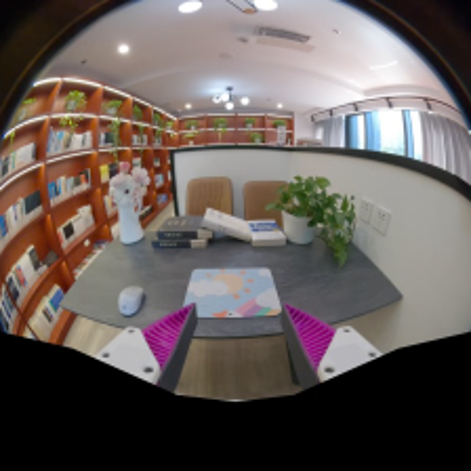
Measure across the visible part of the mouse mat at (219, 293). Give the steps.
Real span ~ 25.9 cm
Edges: (185, 295), (276, 291)
Span in pixels = sqrt((276 - 185)**2 + (295 - 291)**2) = 91 px
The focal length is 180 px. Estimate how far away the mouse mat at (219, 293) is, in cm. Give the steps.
Distance = focal length * real span / span in pixels = 180 * 25.9 / 91 = 51.2 cm
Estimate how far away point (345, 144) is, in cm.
299.5
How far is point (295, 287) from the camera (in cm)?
52.1
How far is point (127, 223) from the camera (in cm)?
74.5
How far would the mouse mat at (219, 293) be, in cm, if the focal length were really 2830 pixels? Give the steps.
Distance = focal length * real span / span in pixels = 2830 * 25.9 / 91 = 805.5 cm
